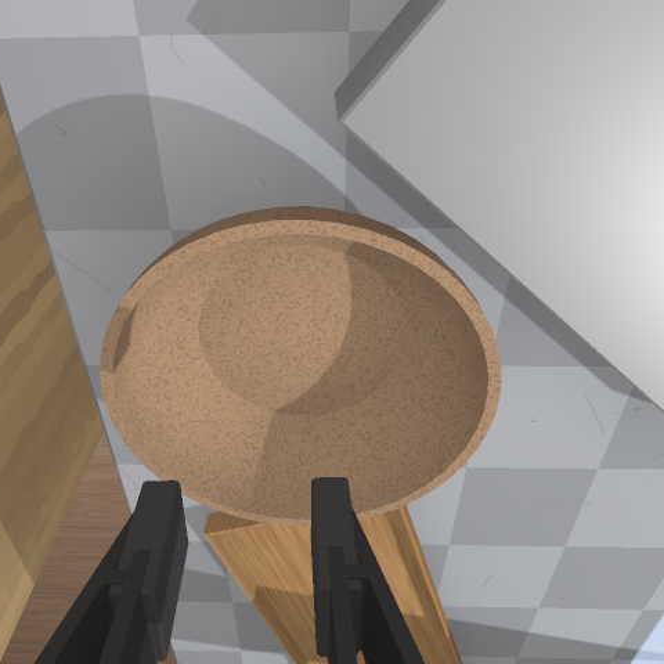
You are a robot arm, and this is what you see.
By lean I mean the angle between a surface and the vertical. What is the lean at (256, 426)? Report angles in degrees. 49
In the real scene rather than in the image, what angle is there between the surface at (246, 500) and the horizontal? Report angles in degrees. 85
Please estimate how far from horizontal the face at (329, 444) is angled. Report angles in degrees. 45
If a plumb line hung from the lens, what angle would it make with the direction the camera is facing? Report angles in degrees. 35
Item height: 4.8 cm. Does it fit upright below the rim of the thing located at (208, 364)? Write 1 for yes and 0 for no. 0
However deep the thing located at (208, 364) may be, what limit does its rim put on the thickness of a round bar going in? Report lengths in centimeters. 10.4
